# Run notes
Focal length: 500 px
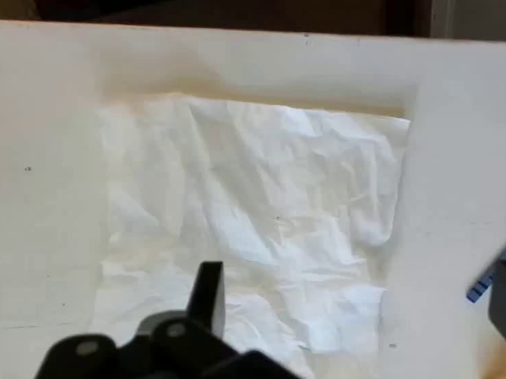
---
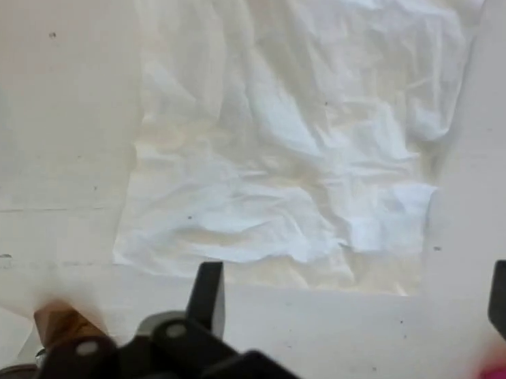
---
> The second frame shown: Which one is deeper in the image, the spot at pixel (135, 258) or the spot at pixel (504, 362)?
The spot at pixel (504, 362).
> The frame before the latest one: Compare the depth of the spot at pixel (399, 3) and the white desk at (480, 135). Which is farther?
The spot at pixel (399, 3).
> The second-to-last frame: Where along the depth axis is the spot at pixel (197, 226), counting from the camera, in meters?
0.321m.
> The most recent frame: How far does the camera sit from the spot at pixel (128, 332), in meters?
0.340m.
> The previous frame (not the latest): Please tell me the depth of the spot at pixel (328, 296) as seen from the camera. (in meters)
0.345m.
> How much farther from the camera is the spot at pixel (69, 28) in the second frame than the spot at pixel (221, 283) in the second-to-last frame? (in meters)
0.126m.
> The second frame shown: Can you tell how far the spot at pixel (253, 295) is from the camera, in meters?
0.343m.
